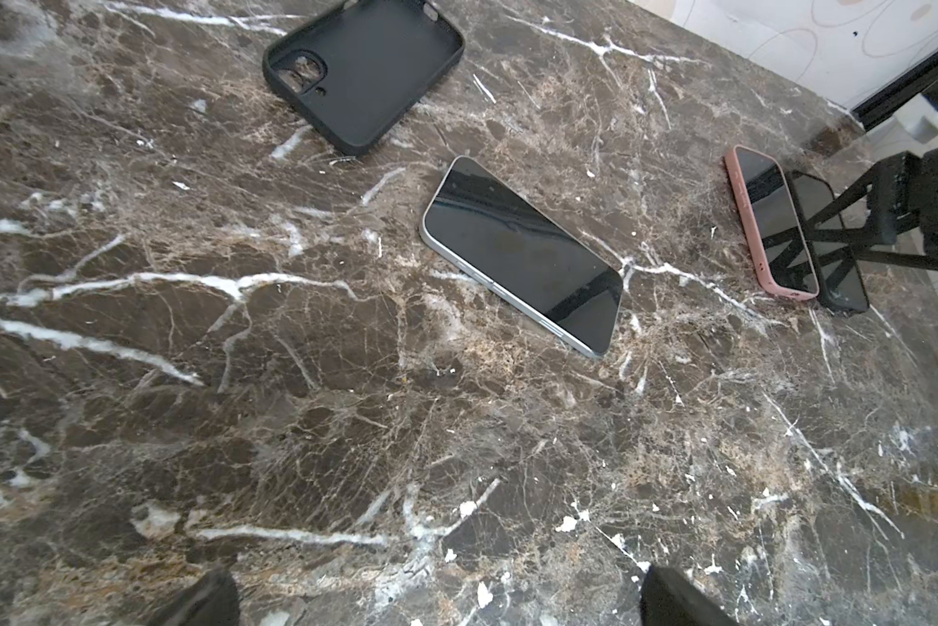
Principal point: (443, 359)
Work out the vector from the gripper's fingertips to the bare silver-edged phone, giving x, y, z in mm along the camera axes x right, y down, z forward. Answer: (53, -116, 172)
